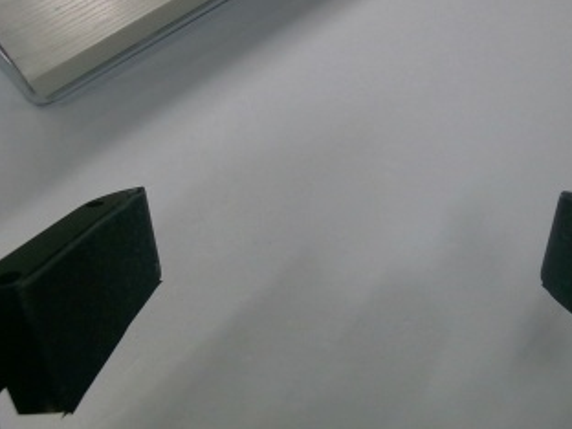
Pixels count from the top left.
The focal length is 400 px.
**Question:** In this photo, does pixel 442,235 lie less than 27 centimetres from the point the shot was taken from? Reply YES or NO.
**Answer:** YES

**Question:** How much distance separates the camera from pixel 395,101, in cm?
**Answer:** 16.3 centimetres

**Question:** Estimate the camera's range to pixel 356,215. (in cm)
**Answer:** 14.0 centimetres

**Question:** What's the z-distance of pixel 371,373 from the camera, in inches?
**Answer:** 4.5 inches

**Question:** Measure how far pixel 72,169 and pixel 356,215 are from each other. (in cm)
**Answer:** 11.8 centimetres

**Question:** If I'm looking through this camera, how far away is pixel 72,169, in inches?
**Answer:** 6.7 inches

